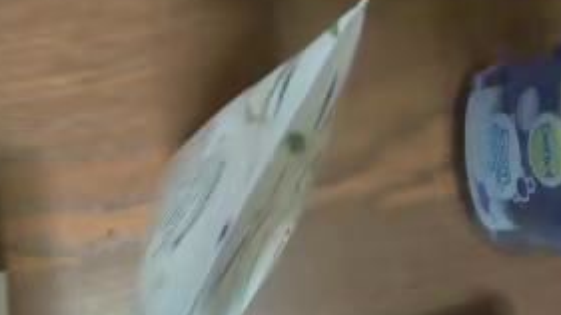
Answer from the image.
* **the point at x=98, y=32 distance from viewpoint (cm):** 29.6
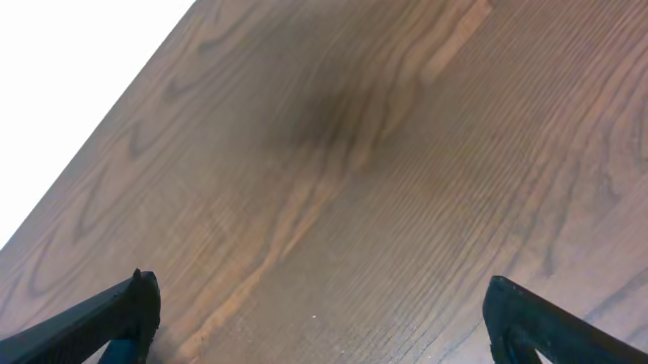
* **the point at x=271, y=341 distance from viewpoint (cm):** 31.9
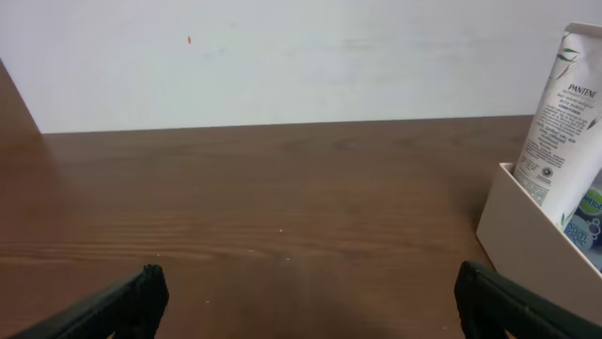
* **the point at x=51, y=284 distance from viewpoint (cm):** 30.3
